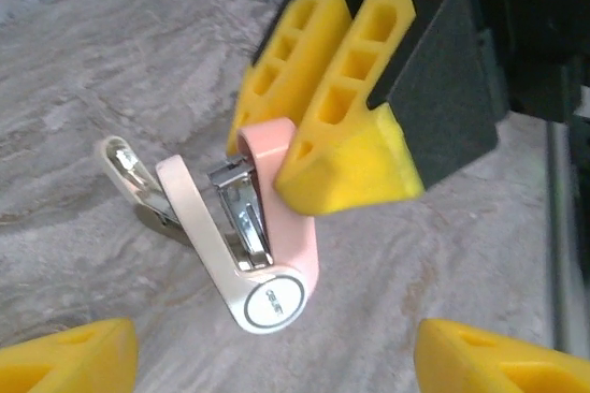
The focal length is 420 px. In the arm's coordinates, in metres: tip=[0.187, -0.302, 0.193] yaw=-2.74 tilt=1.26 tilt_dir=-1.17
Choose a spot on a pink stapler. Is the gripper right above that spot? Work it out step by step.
Pink stapler: at (262, 264)
Spot straight below the gripper: below the picture
Gap right in the picture ≈ -0.004 m
Gap up in the picture ≈ 0.034 m
Picture right, in the arm's axes = (cos(yaw), sin(yaw)) = (cos(-2.74), sin(-2.74)) = (-0.920, -0.391)
Picture up, in the arm's axes = (-sin(yaw), cos(yaw)) = (0.391, -0.920)
Move = gap right × picture right + gap up × picture up = -0.004 × (-0.920, -0.391) + 0.034 × (0.391, -0.920) = (0.017, -0.030) m
Target = tip + move = (0.187, -0.302) + (0.017, -0.030) = (0.204, -0.332) m
Distance to move = √(0.017² + (-0.030)²) = 0.034 m
Lined up (within 0.02 m)? 0.034 ≥ 0.02, so no
